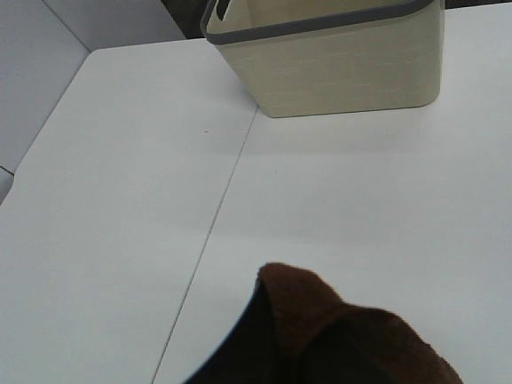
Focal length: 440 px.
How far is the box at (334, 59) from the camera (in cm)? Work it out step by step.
Actual span ≈ 32.7 cm
Edges: (224, 59), (441, 59)
Apparent span = 441 - 224 = 217 px
Distance from the camera = focal length × actual span / apparent span = 440 × 32.7 / 217 = 66.3 cm
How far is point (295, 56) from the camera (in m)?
0.661
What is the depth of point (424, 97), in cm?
68.9
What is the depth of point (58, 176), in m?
0.975
